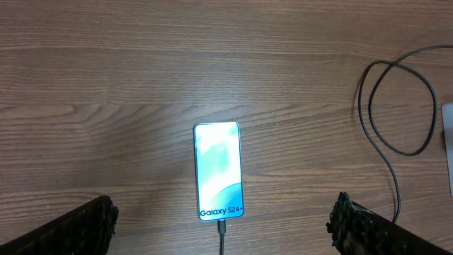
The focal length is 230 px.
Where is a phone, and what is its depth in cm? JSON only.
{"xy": [217, 140], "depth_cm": 37.9}
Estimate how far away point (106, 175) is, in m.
0.348
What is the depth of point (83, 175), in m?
0.341
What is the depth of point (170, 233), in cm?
36.4
